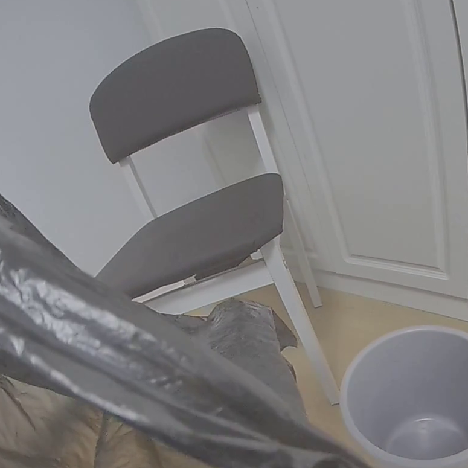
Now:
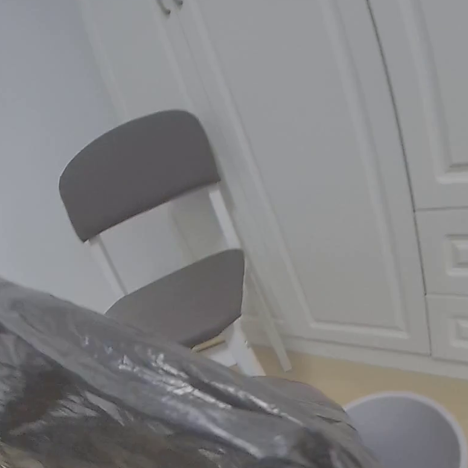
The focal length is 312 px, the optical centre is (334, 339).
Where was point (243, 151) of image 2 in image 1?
[288, 72]
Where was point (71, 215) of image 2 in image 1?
[101, 135]
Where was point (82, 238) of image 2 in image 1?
[112, 160]
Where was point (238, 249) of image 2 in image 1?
[276, 174]
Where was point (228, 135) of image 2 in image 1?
[272, 55]
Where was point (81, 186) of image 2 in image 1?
[114, 105]
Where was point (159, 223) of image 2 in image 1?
[192, 149]
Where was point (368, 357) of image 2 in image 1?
[402, 298]
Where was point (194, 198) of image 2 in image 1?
[231, 120]
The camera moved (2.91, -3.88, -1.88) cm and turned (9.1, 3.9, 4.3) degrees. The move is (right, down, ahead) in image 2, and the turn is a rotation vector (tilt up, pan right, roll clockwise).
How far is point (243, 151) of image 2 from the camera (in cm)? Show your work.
Match in image 1: (288, 72)
Lens distortion: too large to triangulate
Depth by eye ≈ 61.5 cm
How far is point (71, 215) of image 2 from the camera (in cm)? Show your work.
Match in image 1: (101, 135)
Lens distortion: too large to triangulate
Depth by eye ≈ 57.3 cm
